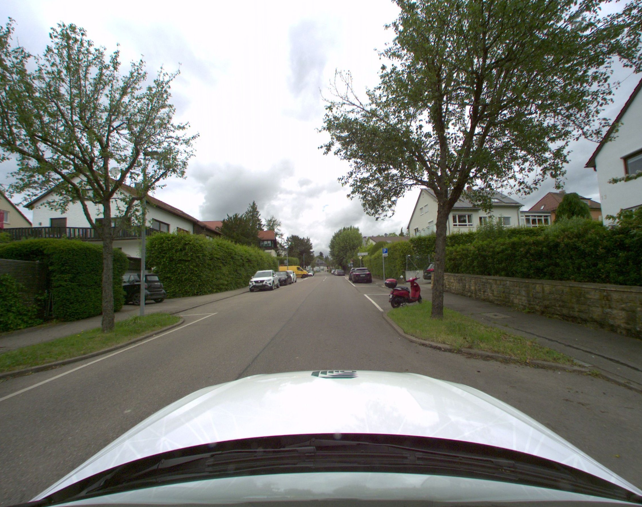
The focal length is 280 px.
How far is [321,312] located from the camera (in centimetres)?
969

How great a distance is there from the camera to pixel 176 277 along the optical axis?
1810 cm

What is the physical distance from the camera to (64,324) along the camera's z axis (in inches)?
355

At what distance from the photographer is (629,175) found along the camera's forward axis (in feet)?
17.3

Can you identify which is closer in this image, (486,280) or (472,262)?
(486,280)

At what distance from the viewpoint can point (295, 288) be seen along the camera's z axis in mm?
20695

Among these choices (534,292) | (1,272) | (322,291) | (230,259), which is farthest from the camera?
(230,259)

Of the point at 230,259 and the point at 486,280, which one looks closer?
the point at 486,280

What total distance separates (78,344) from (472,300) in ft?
38.8

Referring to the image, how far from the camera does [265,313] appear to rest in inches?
374

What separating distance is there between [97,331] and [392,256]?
20.6 m

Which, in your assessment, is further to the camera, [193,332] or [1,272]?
[1,272]

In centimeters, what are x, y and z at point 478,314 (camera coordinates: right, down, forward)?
(459, 175, 780)

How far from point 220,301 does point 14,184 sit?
8655mm

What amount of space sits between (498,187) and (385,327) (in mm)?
4955

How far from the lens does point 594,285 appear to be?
221 inches

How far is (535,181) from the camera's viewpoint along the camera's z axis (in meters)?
7.33

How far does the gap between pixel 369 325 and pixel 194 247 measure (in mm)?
15289

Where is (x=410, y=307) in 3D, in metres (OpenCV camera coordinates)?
(2.95, 1.76, 8.89)

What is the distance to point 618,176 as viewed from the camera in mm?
5299

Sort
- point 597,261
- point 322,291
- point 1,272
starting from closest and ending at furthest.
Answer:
point 597,261
point 1,272
point 322,291

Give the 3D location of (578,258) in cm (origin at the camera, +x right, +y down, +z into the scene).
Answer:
(600, 11, 620)

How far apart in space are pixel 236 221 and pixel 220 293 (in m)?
39.2
